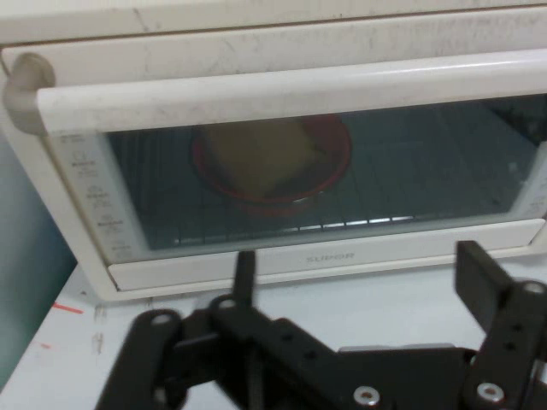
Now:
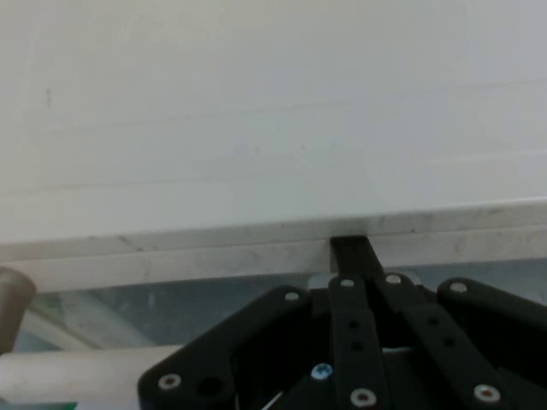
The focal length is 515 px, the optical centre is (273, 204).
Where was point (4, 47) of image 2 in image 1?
out of view
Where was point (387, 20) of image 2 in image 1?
out of view
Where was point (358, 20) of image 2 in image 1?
out of view
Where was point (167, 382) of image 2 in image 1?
on the gripper
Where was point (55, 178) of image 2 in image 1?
out of view
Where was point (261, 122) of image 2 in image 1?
out of view
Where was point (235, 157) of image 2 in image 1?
out of view
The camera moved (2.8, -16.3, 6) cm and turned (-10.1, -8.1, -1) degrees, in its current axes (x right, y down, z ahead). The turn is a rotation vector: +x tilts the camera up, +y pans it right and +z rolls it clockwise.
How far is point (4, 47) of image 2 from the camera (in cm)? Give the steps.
Match in image 1: out of view, so can't triangulate
Estimated depth: about 26.5 cm
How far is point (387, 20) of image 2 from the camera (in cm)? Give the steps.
Match in image 1: out of view, so can't triangulate
Estimated depth: about 24.0 cm
